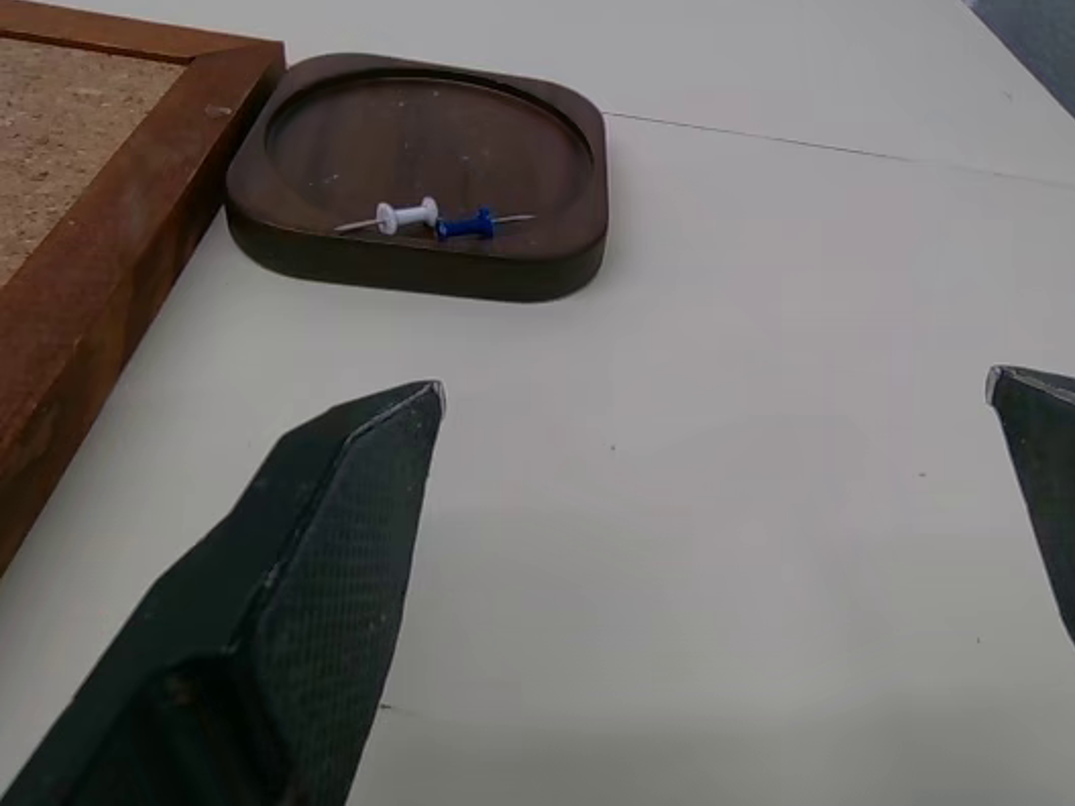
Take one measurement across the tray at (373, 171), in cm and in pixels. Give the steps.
Actual size ≈ 9.1 cm
Edge pixels: (236, 156), (610, 197)
Size in pixels = √((610 - 236)² + (197 - 156)²) = 376 px
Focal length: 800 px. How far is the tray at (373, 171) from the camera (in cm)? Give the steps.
Depth = focal length · actual size / size in pixels = 800 · 9.1 / 376 = 19.4 cm
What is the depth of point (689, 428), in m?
0.171
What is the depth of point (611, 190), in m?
0.238
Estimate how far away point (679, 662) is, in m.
0.129
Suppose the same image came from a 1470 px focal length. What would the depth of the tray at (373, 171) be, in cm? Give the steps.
Depth = focal length · actual size / size in pixels = 1470 · 9.1 / 376 = 35.6 cm
